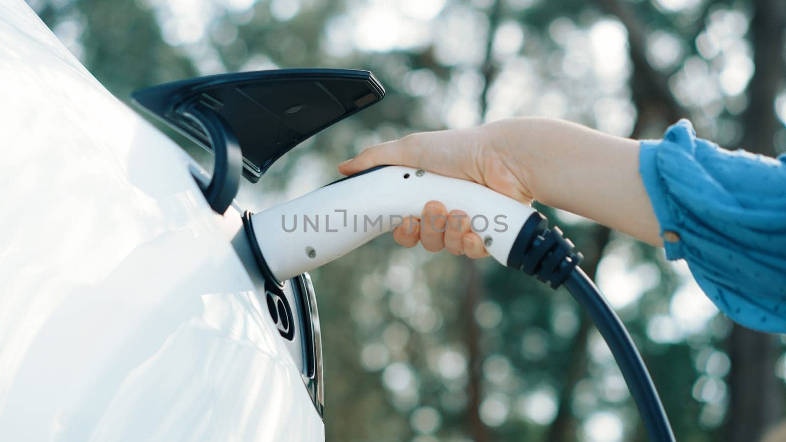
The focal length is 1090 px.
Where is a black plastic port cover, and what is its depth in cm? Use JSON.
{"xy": [263, 106], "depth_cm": 81.5}
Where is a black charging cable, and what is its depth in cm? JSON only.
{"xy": [568, 274], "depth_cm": 87.7}
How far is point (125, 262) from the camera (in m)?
0.63
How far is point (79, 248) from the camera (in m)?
0.61
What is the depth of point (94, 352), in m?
0.60
